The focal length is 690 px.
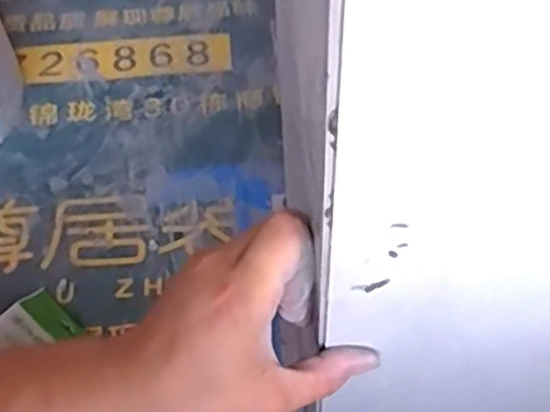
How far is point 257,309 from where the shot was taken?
310mm

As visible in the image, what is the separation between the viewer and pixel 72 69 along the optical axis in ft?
3.133

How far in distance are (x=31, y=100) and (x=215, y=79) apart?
0.233 metres

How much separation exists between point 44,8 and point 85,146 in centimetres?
26.1

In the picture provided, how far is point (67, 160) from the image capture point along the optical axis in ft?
2.825

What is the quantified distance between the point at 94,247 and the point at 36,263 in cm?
6.3

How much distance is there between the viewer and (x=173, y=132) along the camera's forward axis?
0.893 metres

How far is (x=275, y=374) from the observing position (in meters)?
0.327

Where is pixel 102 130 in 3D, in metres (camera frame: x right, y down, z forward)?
(-0.211, -0.091, 0.889)

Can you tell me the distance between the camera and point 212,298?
0.314m

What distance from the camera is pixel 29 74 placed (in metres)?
0.948

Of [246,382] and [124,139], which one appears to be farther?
[124,139]

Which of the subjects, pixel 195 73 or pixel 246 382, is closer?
pixel 246 382

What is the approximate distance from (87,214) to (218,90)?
241 mm

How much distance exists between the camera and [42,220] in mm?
812

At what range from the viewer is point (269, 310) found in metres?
0.312

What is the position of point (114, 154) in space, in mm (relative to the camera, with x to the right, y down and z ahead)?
(-192, -60, 867)

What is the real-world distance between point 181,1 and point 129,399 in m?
0.791

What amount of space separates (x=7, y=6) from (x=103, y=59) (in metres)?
0.181

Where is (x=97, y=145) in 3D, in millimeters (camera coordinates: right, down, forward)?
(-214, -71, 875)
